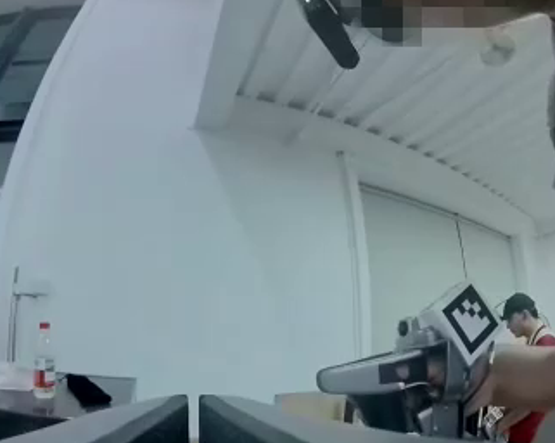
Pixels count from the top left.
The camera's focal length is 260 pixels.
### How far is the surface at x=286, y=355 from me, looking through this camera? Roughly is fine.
138 cm.

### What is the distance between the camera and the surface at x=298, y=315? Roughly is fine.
149 cm.

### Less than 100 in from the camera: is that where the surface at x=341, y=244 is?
Yes.

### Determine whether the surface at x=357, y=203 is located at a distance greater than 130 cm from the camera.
Yes.

